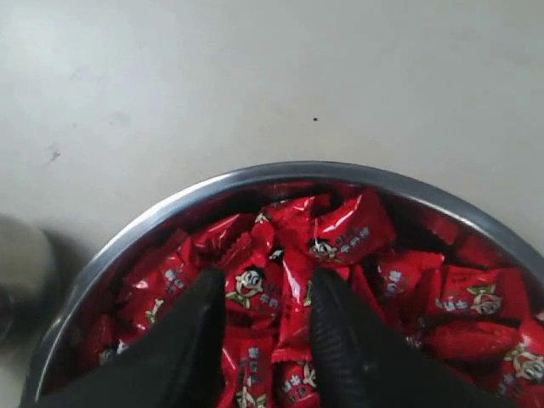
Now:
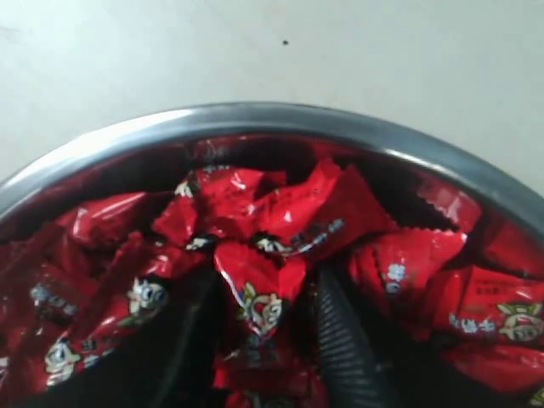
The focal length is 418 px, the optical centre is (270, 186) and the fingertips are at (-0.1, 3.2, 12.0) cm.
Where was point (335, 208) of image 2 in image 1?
[363, 219]
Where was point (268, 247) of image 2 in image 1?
[320, 249]
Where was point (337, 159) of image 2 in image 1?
[359, 192]
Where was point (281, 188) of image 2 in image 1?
[326, 210]
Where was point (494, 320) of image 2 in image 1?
[465, 300]
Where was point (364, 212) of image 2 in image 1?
[382, 224]
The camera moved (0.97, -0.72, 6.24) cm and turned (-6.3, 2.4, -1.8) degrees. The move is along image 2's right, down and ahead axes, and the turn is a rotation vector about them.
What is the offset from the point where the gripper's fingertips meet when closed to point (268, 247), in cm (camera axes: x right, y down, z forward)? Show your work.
Same point in image 1: (320, 249)
Lens distortion: small
Corrected for the turn = (320, 249) rotated by (6.3, -2.4, 1.8) degrees = (301, 204)
Disparity in y = 204 − 247 = -43 px
Pixels from centre = 204 − 186 = 18 px
Depth = (focal length × move down − pixels from centre × move ahead) / disparity = (418 × (-0.72) − 18 × 6.24) / (-43) = (-300.96 − 112.32) / (-43) = -413.28 / (-43) = 9.6 cm
Right of the camera = (x − centre x) × depth / focal length = (268 − 270) × 9.6 / 418 = 0.0 cm
Down from the camera = (y − centre y) × depth / focal length = (247 − 186) × 9.6 / 418 = 1.4 cm
From the fingertips = (right, down, depth) − fingertips = (0.0, 1.4, 9.6) − (-0.1, 3.2, 12.0) = (0.1, -1.8, -2.4) cm
Would the fingertips close on that exact spot? no
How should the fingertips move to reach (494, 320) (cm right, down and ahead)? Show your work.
Same point in image 1: (465, 300)
Lens distortion: small
Corrected for the turn = (465, 300) rotated by (6.3, -2.4, 1.8) degrees = (437, 256)
Disparity in y = 256 − 320 = -64 px
Pixels from centre = 256 − 186 = 70 px
Depth = (focal length × move down − pixels from centre × move ahead) / disparity = (418 × (-0.72) − 70 × 6.24) / (-64) = (-300.96 − 436.8) / (-64) = -737.76 / (-64) = 11.5 cm
Right of the camera = (x − centre x) × depth / focal length = (494 − 270) × 11.5 / 418 = 6.2 cm
Down from the camera = (y − centre y) × depth / focal length = (320 − 186) × 11.5 / 418 = 3.7 cm
From the fingertips = (right, down, depth) − fingertips = (6.2, 3.7, 11.5) − (-0.1, 3.2, 12.0) = (6.3, 0.5, -0.5) cm
Would the fingertips close on that exact spot? no
